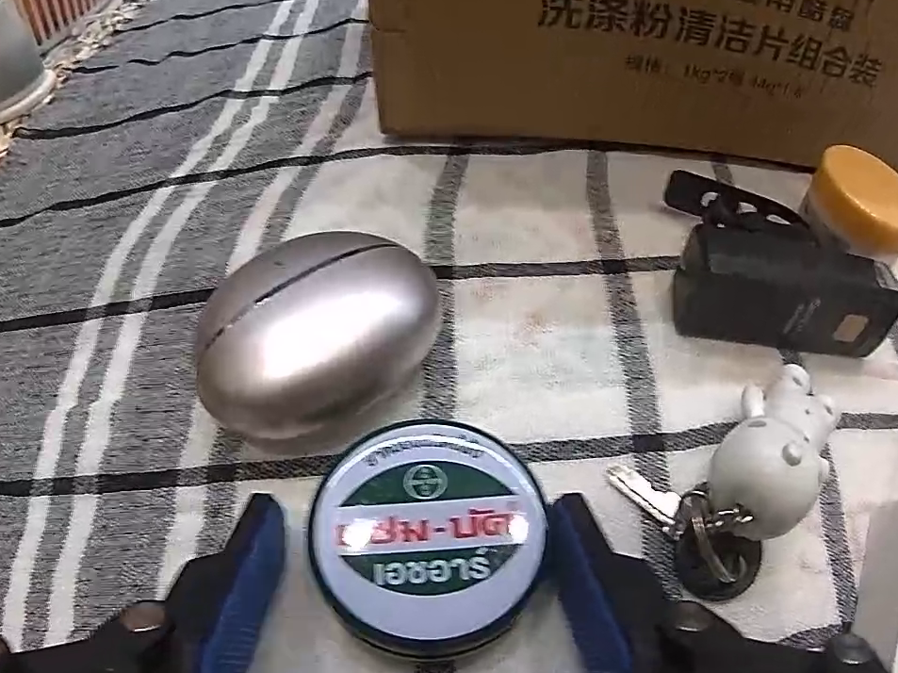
To move the black flashlight farther from the frame's centre, would a left or right pan of the camera help?
left
Counting pixel rows from the top of the image, which of the white figurine keychain or the yellow-lidded jar has the lower row index?
the yellow-lidded jar
If a level laser beam moves downward across the image from its top, which of the white figurine keychain or the yellow-lidded jar does it cross first?
the yellow-lidded jar
